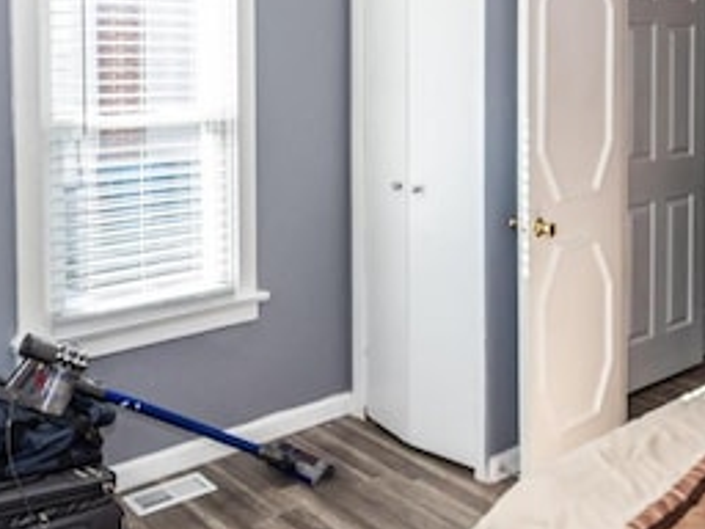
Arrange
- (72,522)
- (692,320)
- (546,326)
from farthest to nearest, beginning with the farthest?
(692,320)
(546,326)
(72,522)

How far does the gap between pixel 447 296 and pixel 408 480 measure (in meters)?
0.65

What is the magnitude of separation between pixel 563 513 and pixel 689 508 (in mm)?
225

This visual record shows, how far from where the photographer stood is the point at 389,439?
3.63 metres

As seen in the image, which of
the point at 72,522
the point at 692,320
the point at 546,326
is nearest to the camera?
the point at 72,522

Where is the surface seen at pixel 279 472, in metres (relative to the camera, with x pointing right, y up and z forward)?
(-0.26, -0.72, 3.33)

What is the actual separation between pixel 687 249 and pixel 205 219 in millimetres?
2296

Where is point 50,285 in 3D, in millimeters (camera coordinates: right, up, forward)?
(-950, -62, 2906)

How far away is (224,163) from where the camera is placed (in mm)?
3306

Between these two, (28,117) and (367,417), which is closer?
(28,117)

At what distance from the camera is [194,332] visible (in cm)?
329

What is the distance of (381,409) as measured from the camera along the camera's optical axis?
12.2 feet

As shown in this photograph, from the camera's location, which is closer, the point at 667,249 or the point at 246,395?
the point at 246,395

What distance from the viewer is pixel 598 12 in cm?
317

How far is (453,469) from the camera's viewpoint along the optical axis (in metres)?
3.39

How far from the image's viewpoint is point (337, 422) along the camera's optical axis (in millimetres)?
3768

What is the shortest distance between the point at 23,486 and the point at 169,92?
1.34m

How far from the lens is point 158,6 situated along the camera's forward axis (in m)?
3.05

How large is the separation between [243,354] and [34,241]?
3.09ft

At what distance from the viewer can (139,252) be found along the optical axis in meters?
3.13

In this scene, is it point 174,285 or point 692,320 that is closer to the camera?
point 174,285

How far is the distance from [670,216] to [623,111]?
1.04 meters

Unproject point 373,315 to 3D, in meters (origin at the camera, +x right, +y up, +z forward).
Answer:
(0.08, -0.19, 3.70)
